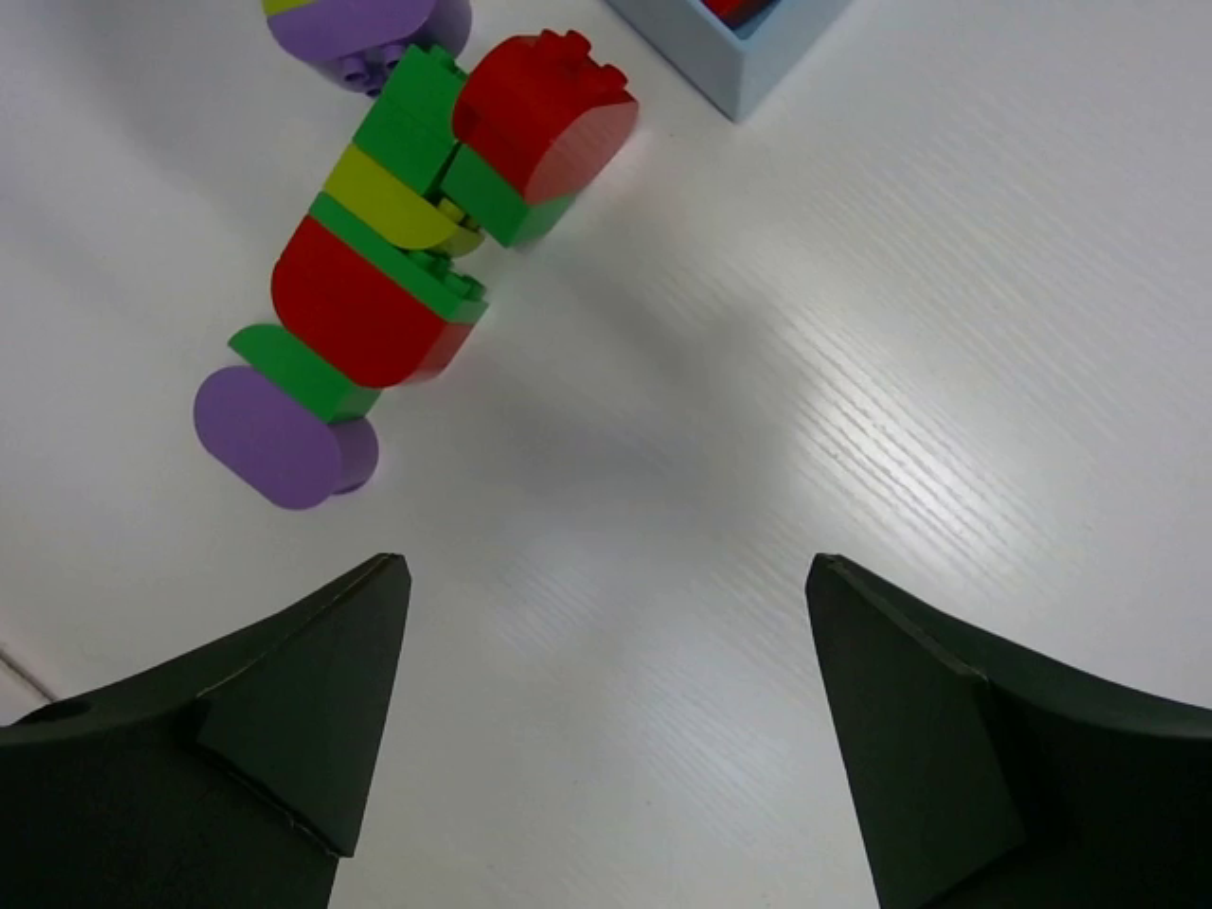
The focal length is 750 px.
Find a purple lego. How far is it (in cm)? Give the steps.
Pixel: (296, 459)
Edges: (196, 406), (365, 482)
Span in the image = √((365 - 196)² + (482 - 406)²) = 185 px
Physical span ≈ 6.7 cm
Depth = focal length × physical span / span in the image = 750 × 6.7 / 185 = 27.2 cm
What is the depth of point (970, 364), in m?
0.264
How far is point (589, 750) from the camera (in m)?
0.309
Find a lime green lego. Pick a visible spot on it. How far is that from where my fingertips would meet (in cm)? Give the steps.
Where the fingertips would meet: pixel (605, 572), depth ≈ 14.9 cm
Lime green lego: pixel (271, 349), depth ≈ 26.8 cm
Ahead = object depth - fingertip depth = 26.8 - 14.9 = 11.9 cm
Right of the fingertips ≈ -12.3 cm
Down from the fingertips ≈ -6.3 cm
Straight-line distance = √(ahead² + right² + down²) = √(11.9² + (-12.3)² + (-6.3)²) = 18.2 cm
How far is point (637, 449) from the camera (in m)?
0.286
